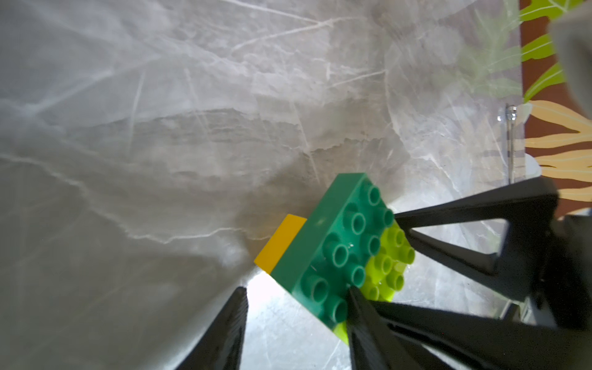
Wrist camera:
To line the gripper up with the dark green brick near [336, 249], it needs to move 0.02m to the right.
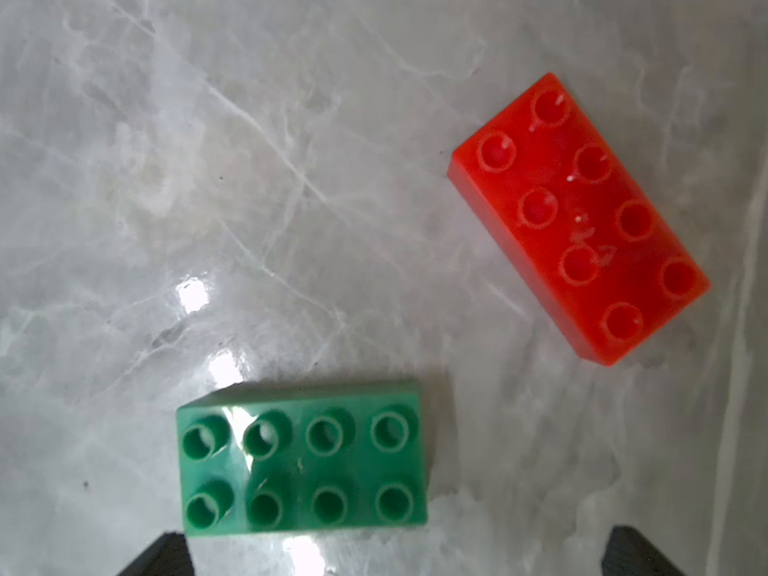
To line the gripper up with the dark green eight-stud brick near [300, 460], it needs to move 0.02m to the left.
